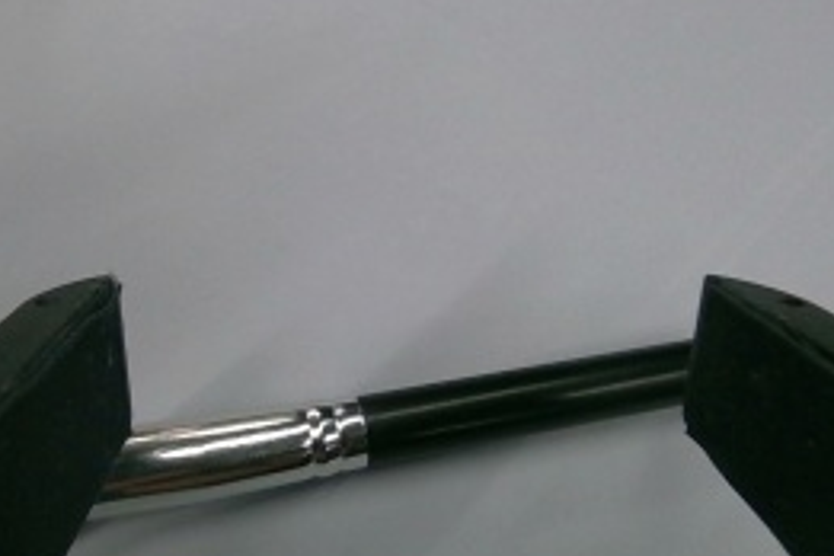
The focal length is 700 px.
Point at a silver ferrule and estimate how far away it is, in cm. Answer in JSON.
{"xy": [183, 464], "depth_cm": 11.3}
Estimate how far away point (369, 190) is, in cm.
15.1
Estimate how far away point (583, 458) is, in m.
0.13
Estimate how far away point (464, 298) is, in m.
0.14
